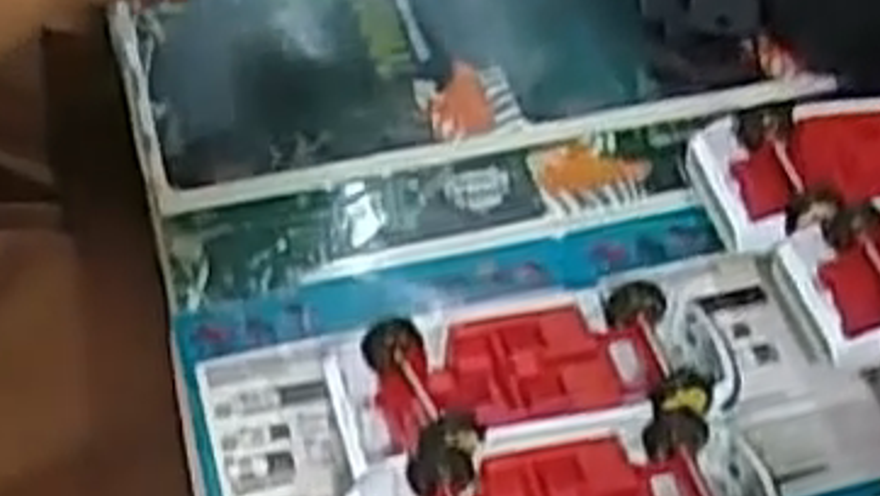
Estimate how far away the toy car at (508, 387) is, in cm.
50.4
